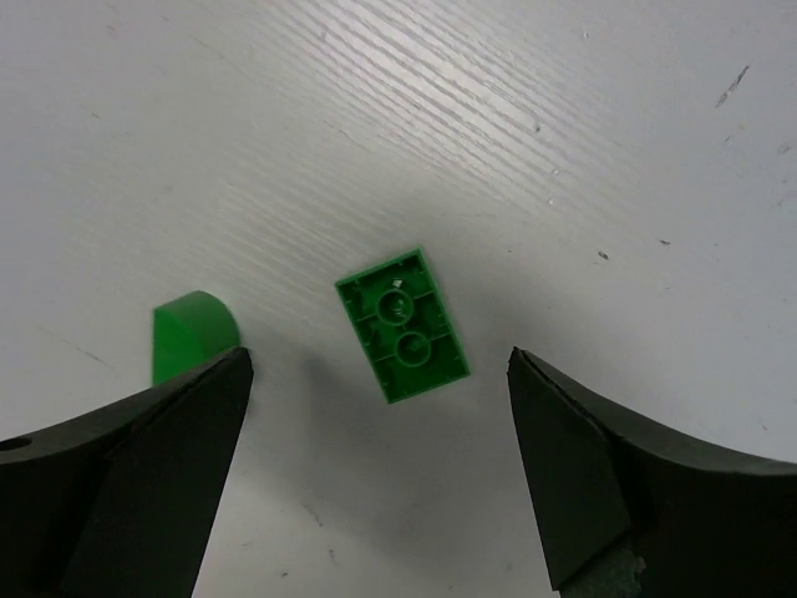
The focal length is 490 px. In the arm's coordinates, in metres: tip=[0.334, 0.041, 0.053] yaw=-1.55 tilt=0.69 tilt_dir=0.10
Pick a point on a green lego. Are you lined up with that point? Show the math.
Green lego: at (402, 325)
Where the gripper would land if it went straight down: (385, 341)
Offset right in the picture ≈ 0.006 m
Offset up in the picture ≈ 0.006 m
Picture right, in the arm's axes = (cos(yaw), sin(yaw)) = (cos(-1.55), sin(-1.55)) = (0.021, -1.000)
Picture up, in the arm's axes = (-sin(yaw), cos(yaw)) = (1.000, 0.021)
Move = offset right * picture right + offset up * picture up = 0.006 * (0.021, -1.000) + 0.006 * (1.000, 0.021) = (0.006, -0.006) m
Goal = tip + move = (0.334, 0.041) + (0.006, -0.006) = (0.340, 0.035) m
Length of the move = sqrt(0.006^2 + (-0.006)^2) = 0.008 m
Lined up (within 0.02 m)? 0.008 < 0.02, so yes
